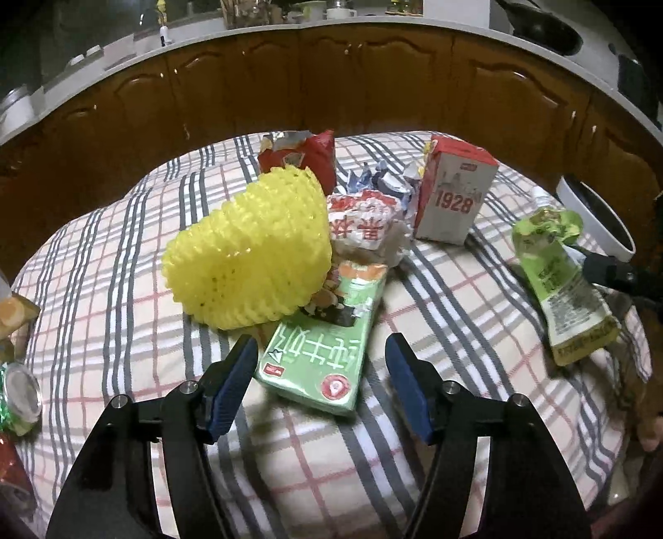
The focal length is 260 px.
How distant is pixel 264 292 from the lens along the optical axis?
11.9 cm

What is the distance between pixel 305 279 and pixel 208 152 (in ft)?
1.61

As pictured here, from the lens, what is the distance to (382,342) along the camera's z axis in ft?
0.49

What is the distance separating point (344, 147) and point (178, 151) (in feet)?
3.81

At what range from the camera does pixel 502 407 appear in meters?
0.06

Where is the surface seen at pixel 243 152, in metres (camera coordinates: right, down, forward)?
(-0.150, -0.237, 0.450)

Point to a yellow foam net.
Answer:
(252, 249)

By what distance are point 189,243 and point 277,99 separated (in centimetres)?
143.1

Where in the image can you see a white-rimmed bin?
(597,216)

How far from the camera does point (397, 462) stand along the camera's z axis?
10.1cm

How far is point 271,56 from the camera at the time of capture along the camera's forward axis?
962mm

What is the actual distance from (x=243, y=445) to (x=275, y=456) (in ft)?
0.06

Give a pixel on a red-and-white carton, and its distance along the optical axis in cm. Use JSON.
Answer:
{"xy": [453, 194], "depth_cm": 16.5}

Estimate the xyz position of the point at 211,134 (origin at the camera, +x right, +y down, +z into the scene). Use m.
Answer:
(-0.566, -0.721, 1.107)

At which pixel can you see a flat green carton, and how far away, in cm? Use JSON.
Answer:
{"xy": [315, 361], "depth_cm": 11.3}

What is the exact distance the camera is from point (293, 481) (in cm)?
9.6

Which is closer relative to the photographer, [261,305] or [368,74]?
[261,305]

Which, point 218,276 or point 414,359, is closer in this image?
point 414,359

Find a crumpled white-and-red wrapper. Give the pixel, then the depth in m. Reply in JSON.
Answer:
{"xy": [364, 224], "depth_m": 0.139}

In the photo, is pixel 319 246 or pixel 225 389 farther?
pixel 319 246

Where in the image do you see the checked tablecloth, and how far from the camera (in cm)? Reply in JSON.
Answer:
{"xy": [435, 299], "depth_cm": 16.6}

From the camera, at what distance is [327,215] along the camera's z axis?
11.8cm

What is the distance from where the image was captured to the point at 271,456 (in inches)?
4.12
